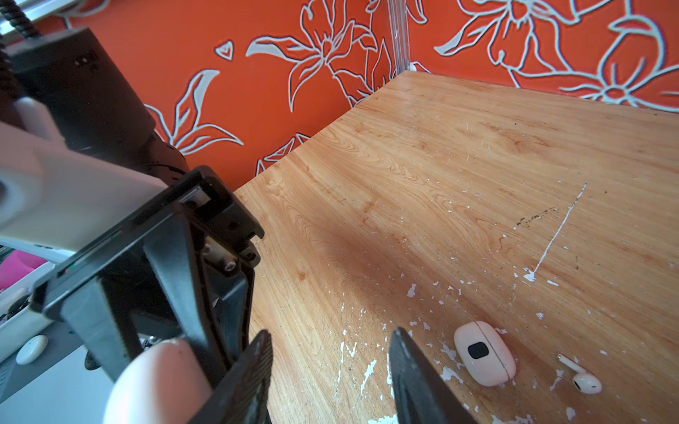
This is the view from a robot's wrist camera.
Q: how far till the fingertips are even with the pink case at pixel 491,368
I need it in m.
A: Looking down the gripper's axis, the fingertips are behind the pink case at pixel 491,368 by 0.082 meters.
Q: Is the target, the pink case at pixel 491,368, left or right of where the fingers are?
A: Aligning the TCP with the pink case at pixel 491,368 requires a shift to the right.
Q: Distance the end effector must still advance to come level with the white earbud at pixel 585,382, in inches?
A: In the gripper's forward direction, the gap from the tips to the white earbud at pixel 585,382 measures 2.7 inches.
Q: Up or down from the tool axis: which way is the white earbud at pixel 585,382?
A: In gripper coordinates, pointing straight at the white earbud at pixel 585,382 requires the gripper to move down.
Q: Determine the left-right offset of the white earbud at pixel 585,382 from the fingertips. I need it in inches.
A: Centering the tool tip on the white earbud at pixel 585,382 calls for a sideways translation of 9.1 inches right.
